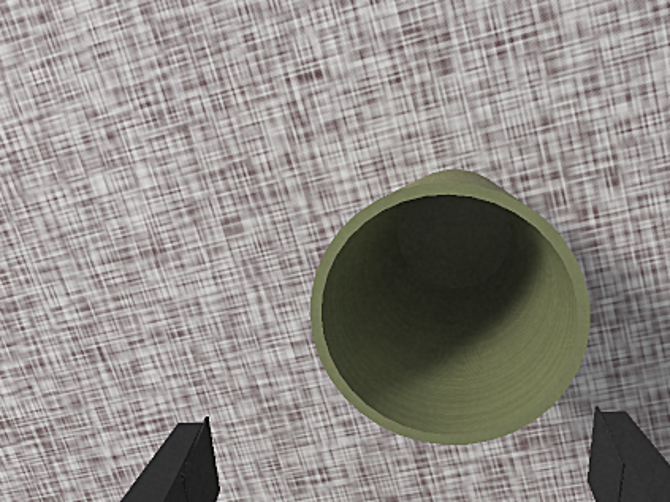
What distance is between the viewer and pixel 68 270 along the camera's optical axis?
11.22 inches

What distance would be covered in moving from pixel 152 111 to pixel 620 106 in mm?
180

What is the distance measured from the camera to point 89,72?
258mm

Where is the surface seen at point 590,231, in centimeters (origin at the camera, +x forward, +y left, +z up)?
(23.5, -9.8, 0.7)

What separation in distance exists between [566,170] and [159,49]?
0.536 feet

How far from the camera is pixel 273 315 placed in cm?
27.2

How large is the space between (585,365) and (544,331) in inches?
3.35

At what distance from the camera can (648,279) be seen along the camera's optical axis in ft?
0.773

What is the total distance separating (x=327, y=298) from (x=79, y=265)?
6.12 inches

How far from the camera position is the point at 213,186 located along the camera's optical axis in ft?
0.857

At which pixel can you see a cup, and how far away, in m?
(450,311), 0.231 m

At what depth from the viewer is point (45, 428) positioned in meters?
0.310

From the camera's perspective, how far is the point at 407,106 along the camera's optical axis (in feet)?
0.776

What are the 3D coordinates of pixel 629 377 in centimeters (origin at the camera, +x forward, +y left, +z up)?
(24.8, -11.9, -5.1)

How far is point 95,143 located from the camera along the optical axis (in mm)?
266
